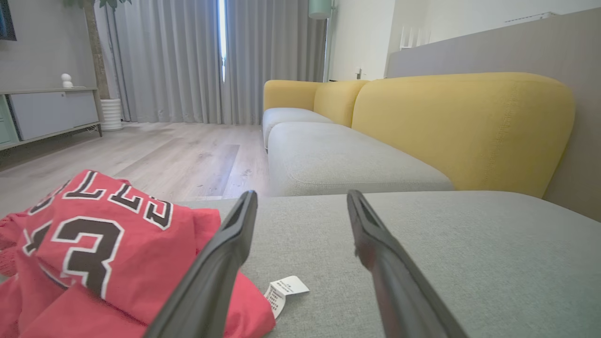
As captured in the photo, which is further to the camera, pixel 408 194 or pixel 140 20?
pixel 140 20

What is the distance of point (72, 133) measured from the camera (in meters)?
2.38

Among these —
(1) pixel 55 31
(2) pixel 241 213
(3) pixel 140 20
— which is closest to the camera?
(2) pixel 241 213

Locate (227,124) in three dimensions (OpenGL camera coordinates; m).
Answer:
(-1.101, 0.829, -3.471)

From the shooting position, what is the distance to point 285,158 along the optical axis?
0.84 m

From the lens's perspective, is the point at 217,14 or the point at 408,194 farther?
the point at 217,14

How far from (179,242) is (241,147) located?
210.4 cm

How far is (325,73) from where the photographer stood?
3397 millimetres

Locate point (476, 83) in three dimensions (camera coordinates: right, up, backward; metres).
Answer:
(0.578, 0.315, -0.734)

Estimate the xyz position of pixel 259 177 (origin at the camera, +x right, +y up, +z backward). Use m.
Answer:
(-0.272, 0.014, -1.547)

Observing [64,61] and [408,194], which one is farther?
[64,61]

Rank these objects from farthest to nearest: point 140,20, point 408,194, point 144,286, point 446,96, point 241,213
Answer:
point 140,20, point 446,96, point 408,194, point 144,286, point 241,213

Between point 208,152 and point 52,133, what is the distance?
3.882 ft

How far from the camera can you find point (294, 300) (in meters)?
0.22

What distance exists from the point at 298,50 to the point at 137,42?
2.16 m

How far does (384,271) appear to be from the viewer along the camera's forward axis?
6.8cm

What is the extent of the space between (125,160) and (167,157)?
11.38 inches

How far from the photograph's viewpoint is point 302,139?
40.43 inches

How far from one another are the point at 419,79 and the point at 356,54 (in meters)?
1.50

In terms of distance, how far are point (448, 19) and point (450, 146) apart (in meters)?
1.27

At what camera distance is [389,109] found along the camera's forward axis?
47.28 inches

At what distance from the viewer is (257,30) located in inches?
123.83

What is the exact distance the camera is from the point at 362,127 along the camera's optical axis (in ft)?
4.97
